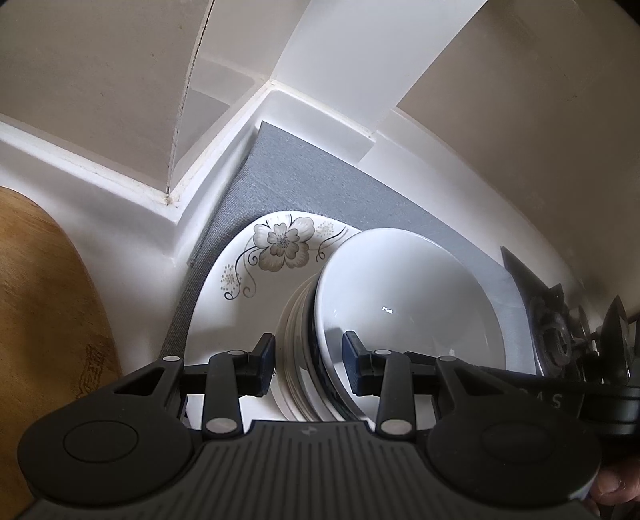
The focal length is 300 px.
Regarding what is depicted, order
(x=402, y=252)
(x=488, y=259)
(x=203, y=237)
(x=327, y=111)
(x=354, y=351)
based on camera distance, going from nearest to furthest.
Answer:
(x=354, y=351)
(x=402, y=252)
(x=203, y=237)
(x=327, y=111)
(x=488, y=259)

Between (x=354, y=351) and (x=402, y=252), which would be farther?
(x=402, y=252)

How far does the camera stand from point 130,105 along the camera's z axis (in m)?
0.119

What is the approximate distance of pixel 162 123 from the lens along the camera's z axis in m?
0.128

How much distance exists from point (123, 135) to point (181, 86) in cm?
5.7

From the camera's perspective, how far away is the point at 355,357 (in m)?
0.106

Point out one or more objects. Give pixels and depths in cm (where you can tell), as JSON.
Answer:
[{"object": "black stove burner", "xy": [560, 340], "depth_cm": 42.9}, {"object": "flower-patterned plate", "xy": [256, 256], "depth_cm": 20.9}, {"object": "wooden board", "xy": [43, 288]}, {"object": "top white bowl", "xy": [404, 296], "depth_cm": 18.5}]

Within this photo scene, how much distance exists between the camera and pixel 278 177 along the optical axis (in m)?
0.281

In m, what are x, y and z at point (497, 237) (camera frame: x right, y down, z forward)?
(0.381, -0.062, 0.528)

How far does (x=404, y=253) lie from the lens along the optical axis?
16.9 cm

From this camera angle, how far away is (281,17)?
0.169 meters

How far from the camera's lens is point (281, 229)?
8.78 inches

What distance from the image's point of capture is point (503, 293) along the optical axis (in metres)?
0.428

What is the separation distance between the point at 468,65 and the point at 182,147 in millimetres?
444

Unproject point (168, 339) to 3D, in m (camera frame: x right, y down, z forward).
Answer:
(-0.100, 0.049, 0.184)

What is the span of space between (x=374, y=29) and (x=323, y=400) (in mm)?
331

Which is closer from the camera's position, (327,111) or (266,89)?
(266,89)

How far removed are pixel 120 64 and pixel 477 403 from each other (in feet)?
0.645
